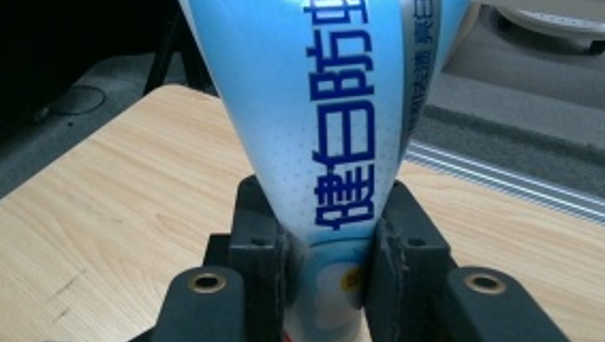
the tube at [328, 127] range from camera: 0.075m.
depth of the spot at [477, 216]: 0.414m.
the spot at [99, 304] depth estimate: 0.360m.
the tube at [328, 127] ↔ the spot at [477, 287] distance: 0.034m.
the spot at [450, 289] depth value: 0.072m.
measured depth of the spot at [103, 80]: 1.776m.
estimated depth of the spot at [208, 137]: 0.516m.
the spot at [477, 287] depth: 0.073m.
